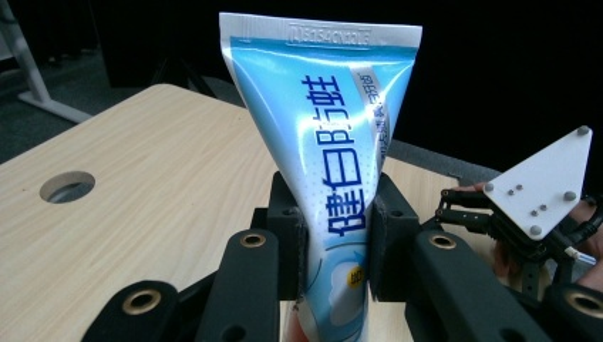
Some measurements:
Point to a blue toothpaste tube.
(334,143)
